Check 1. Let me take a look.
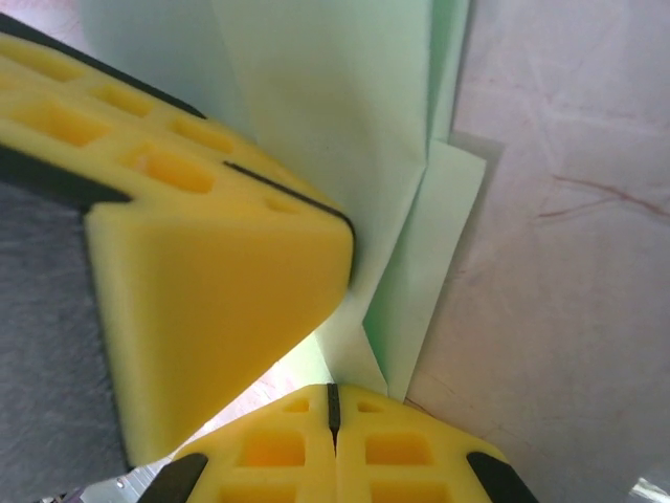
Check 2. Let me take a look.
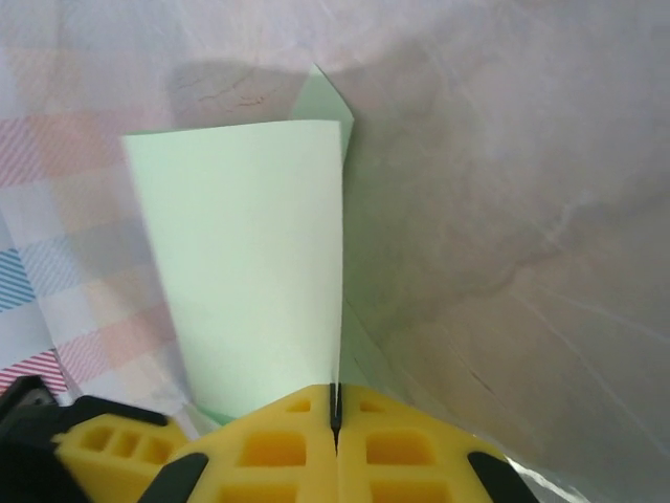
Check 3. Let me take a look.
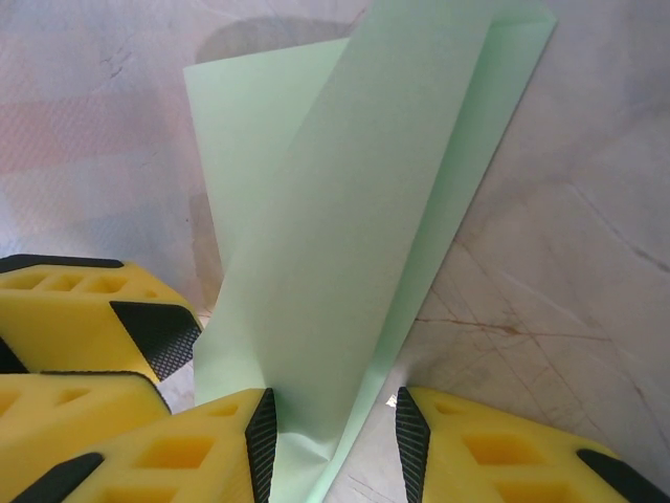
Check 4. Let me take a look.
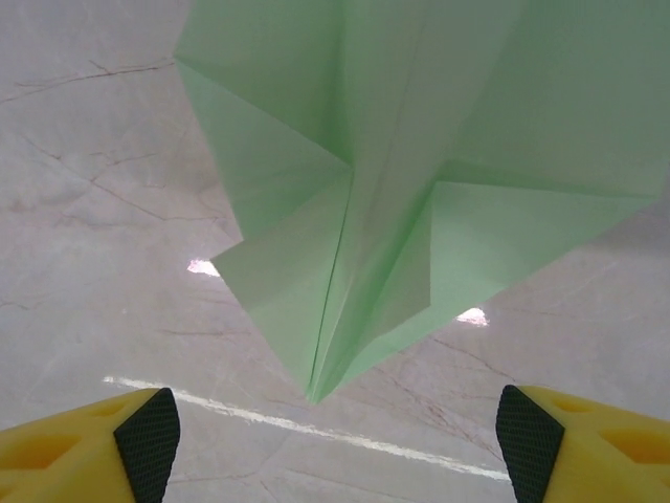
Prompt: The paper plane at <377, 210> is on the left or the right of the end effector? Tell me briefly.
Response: From what I can see, right.

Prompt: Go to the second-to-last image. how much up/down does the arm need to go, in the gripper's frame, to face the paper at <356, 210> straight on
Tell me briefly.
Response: A correction of 2 in up.

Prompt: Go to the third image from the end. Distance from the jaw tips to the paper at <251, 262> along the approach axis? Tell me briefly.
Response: Around 1 in forward.

